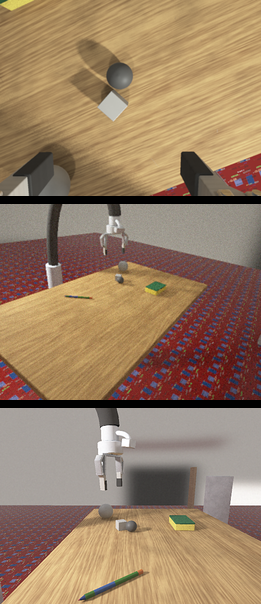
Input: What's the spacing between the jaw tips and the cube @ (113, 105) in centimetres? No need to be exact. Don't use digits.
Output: twelve centimetres
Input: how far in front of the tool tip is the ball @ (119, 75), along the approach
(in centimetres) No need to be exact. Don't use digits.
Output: eleven centimetres
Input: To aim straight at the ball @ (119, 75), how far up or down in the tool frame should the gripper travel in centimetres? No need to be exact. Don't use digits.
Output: up by seven centimetres
